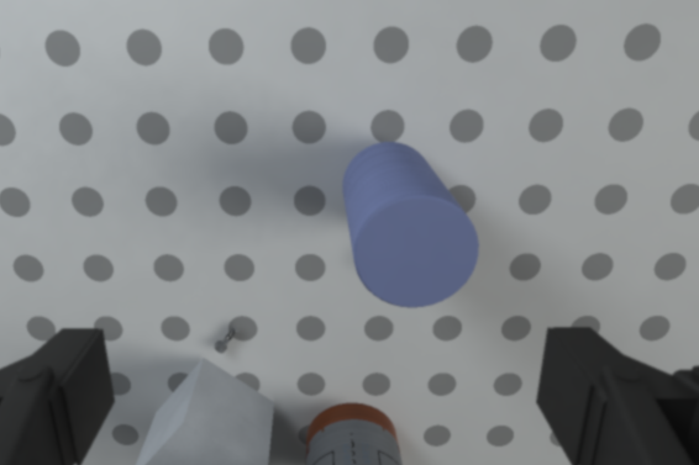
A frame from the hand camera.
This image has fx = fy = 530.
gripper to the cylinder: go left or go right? right
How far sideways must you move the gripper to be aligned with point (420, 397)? right 6.5 centimeters
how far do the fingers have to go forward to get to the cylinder ~8.2 centimeters
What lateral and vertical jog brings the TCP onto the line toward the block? left 6.0 centimeters, down 13.2 centimeters
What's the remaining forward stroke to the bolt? ~16.4 centimeters
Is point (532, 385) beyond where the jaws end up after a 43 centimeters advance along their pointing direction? no
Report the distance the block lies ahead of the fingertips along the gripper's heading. ~11.5 centimeters
